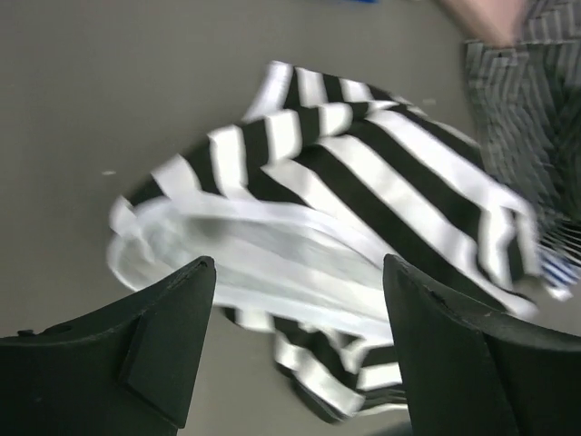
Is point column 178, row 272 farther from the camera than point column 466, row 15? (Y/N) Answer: N.
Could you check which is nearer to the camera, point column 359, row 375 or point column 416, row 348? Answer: Point column 416, row 348.
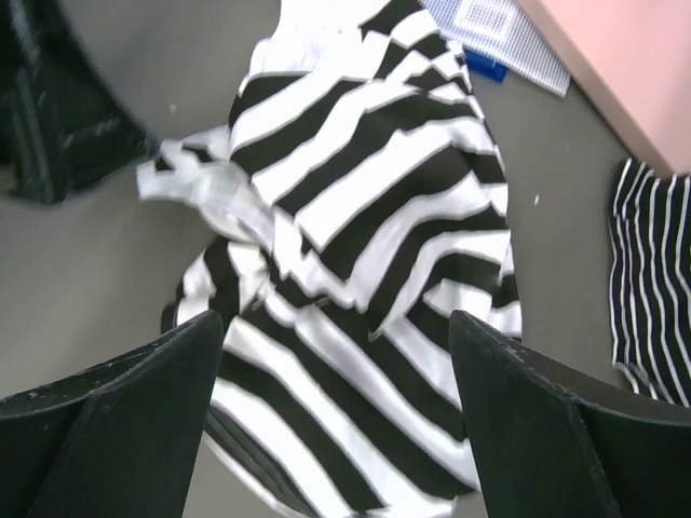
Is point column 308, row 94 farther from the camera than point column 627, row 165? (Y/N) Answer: N.
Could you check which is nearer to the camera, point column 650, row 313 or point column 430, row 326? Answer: Point column 430, row 326.
